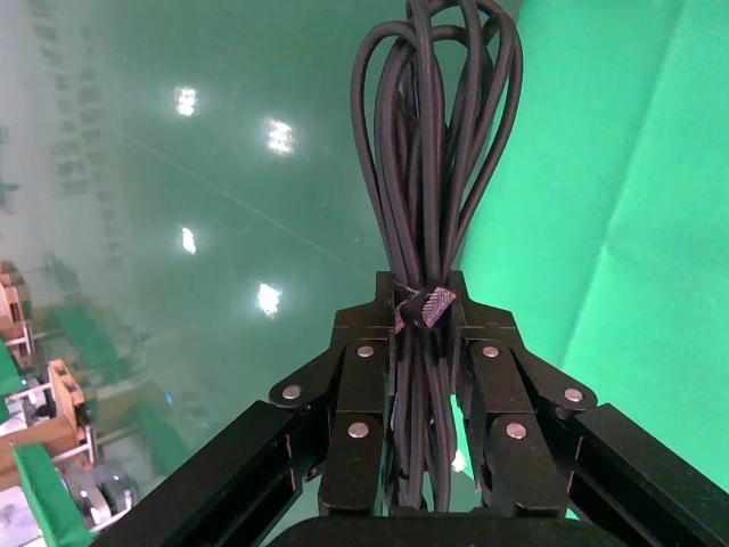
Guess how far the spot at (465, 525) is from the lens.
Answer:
Its depth is about 7 cm.
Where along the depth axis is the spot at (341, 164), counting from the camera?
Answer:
It's about 53 cm away.
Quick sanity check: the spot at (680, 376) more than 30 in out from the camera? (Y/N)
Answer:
N
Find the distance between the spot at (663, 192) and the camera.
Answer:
It's 32 cm away.
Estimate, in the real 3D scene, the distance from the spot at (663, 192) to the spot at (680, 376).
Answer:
That's roughly 13 cm.
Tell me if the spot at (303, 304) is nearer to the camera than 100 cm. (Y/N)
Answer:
Y
